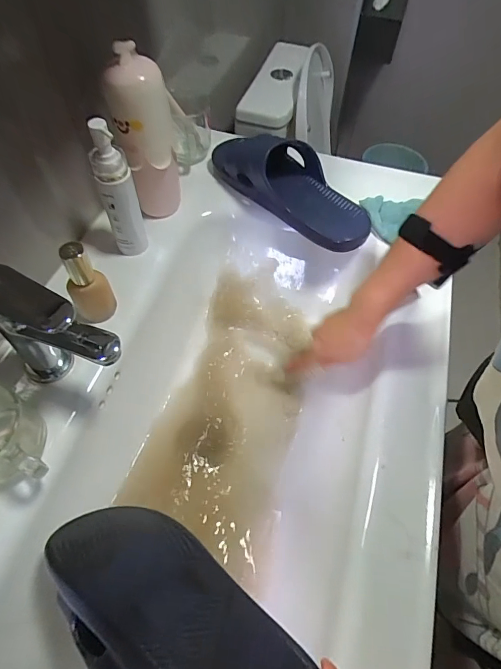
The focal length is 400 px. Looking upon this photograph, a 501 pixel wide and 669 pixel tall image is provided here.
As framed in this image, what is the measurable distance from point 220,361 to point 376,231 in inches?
11.79

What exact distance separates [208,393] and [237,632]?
0.32 m

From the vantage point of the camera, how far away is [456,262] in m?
0.40

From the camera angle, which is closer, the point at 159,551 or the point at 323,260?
the point at 159,551

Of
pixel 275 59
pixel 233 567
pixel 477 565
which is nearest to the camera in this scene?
pixel 477 565

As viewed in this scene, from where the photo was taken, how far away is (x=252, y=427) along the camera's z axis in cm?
54.9

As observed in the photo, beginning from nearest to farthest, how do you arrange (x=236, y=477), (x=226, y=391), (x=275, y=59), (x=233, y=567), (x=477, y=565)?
(x=477, y=565) → (x=233, y=567) → (x=236, y=477) → (x=226, y=391) → (x=275, y=59)

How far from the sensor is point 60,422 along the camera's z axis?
17.24 inches

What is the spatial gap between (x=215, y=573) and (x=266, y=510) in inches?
6.74

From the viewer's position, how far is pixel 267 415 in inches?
21.94

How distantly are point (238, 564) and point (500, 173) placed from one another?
0.47m

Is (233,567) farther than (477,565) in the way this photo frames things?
Yes

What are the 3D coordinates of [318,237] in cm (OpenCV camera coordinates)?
(9.6, -13.7, 56.4)

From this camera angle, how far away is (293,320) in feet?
2.08

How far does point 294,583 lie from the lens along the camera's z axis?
0.43 m

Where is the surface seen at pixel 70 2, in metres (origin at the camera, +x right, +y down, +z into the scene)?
(-0.228, -0.421, 0.507)

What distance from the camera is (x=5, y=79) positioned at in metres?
0.45

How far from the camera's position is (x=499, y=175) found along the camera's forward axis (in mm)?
326

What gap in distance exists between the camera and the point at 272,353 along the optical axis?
60.8cm

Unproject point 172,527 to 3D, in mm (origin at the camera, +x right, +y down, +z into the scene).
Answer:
(-75, 185, 381)

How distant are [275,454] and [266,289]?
0.855ft

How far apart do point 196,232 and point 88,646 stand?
501mm

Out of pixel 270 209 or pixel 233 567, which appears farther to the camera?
pixel 270 209
